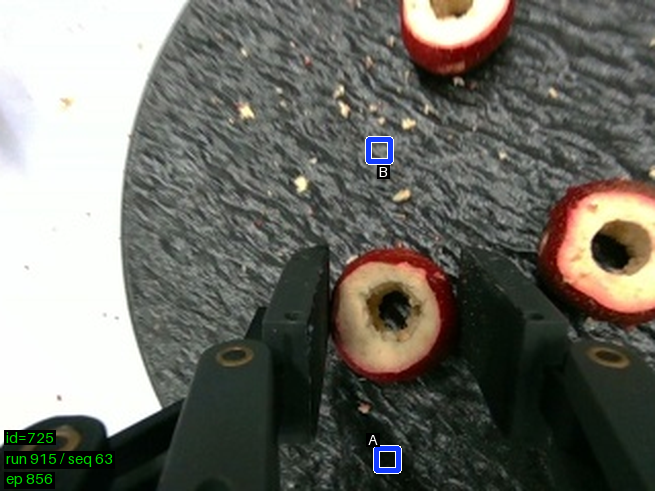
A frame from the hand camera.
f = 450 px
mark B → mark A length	3 inches
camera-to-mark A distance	4 inches
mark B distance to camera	5 inches
